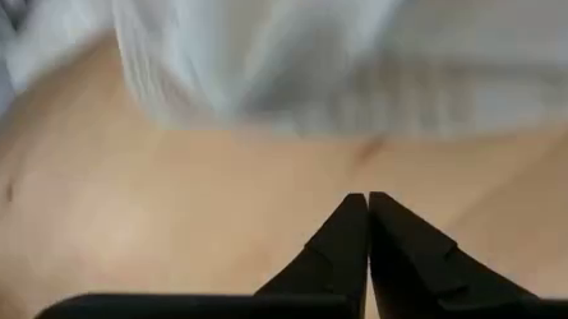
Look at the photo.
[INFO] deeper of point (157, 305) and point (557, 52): point (557, 52)
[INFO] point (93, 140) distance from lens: 15.7 cm
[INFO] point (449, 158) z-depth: 12.1 cm
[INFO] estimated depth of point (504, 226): 12.4 cm
